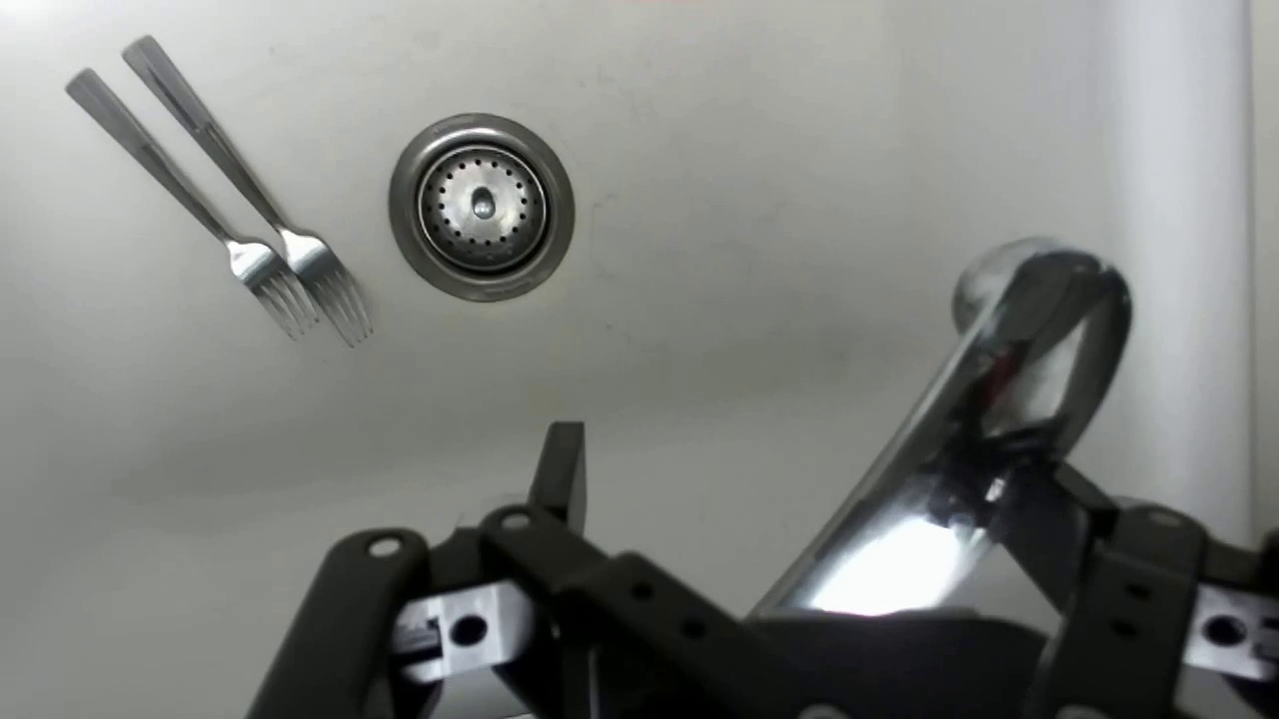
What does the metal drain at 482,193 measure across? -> 11.3 centimeters
